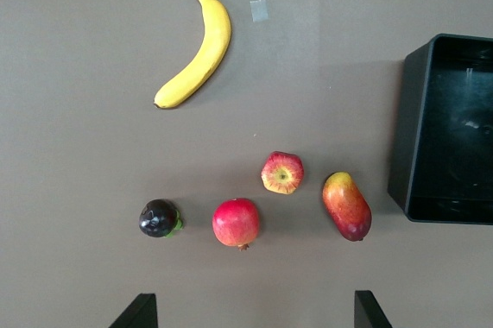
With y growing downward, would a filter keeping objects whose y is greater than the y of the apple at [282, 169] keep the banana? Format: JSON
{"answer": "no"}
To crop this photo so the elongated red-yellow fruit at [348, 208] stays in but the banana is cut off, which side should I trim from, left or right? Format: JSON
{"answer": "left"}
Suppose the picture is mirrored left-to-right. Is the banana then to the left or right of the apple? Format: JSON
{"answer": "right"}
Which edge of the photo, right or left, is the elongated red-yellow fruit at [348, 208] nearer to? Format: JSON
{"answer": "right"}
